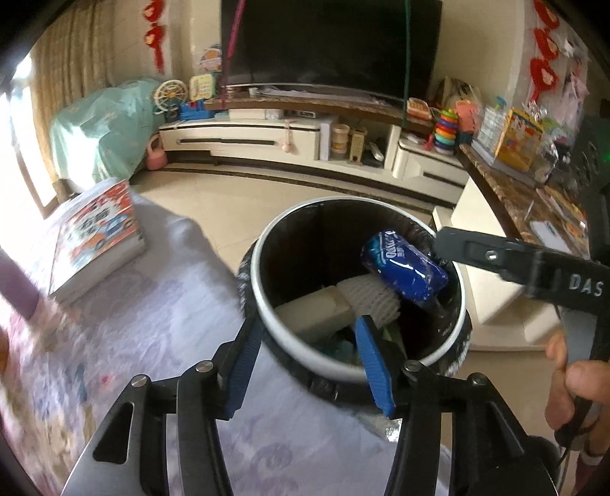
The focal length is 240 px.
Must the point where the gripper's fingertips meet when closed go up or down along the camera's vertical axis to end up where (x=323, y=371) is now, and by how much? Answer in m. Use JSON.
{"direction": "down", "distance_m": 0.038}

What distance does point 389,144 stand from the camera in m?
1.038

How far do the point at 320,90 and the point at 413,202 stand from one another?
2.561 feet

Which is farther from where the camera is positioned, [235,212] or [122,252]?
[235,212]

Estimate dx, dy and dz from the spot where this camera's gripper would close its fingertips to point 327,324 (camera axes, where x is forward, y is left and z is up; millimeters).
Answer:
(75, -17, -20)

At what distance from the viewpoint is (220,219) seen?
3.272 ft

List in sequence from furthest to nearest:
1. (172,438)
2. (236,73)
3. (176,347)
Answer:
(236,73) → (176,347) → (172,438)

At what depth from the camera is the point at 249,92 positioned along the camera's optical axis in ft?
3.470

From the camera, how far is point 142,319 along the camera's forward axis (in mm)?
180

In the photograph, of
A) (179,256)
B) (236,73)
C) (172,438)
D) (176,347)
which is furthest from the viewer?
(236,73)

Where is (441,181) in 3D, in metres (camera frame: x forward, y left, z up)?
(1.037, -0.679, 0.412)

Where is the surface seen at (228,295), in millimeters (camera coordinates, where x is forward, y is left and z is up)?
(206, 72, -31)

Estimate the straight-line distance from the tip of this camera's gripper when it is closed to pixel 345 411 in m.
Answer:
0.076

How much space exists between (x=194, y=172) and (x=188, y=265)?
1.332 m

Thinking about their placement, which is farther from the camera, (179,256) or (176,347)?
(179,256)

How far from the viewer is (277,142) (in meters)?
1.070

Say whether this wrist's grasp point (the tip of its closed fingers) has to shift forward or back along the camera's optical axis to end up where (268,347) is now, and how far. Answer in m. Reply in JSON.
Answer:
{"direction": "forward", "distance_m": 0.035}

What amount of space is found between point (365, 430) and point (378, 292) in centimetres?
13.1

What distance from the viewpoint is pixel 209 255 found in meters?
0.244

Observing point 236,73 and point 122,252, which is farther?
point 236,73

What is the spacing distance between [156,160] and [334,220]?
1.507 metres

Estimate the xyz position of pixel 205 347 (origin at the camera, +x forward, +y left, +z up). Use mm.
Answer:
(170, 83, -68)

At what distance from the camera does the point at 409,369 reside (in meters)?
0.074

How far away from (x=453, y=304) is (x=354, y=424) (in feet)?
0.454

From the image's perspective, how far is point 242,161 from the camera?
4.206ft

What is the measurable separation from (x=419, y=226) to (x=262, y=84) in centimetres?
129.5

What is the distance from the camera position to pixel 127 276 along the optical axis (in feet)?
0.682
